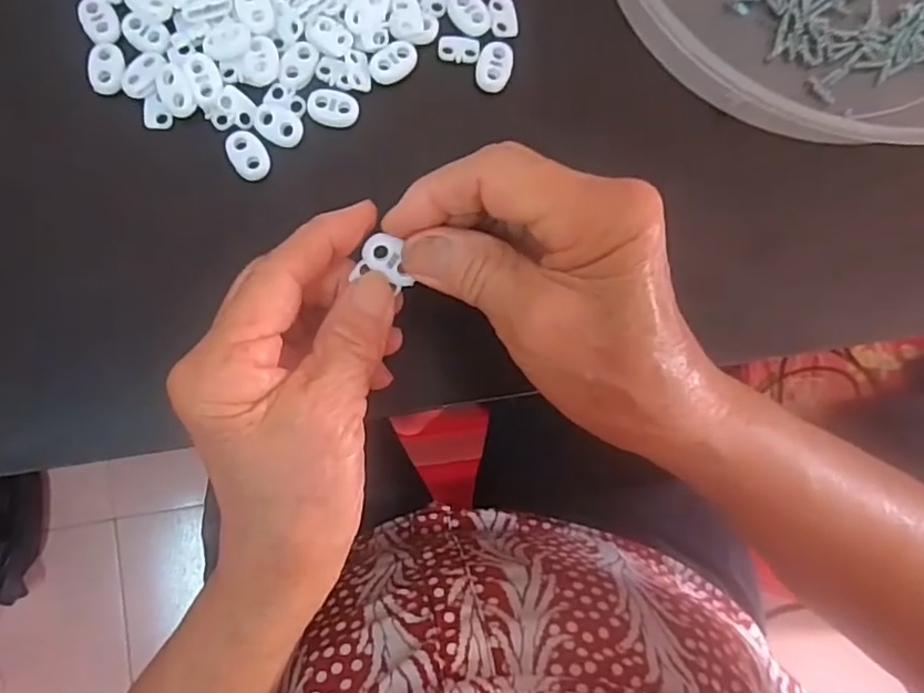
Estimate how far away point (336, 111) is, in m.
0.28
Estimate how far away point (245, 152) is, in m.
0.28
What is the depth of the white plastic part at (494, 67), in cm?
28.8
